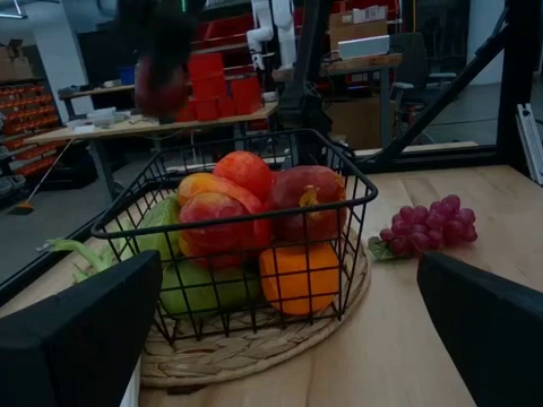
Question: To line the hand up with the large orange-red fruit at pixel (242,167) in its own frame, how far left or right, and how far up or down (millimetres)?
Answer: Aligning the claw with the large orange-red fruit at pixel (242,167) in the gripper's frame takes 33 millimetres to the left and 37 millimetres down.

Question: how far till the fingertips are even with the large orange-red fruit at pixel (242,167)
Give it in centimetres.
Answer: The large orange-red fruit at pixel (242,167) is 28.0 centimetres ahead.

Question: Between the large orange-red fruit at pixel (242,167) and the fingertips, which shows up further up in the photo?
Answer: The large orange-red fruit at pixel (242,167) is further up in the photo.

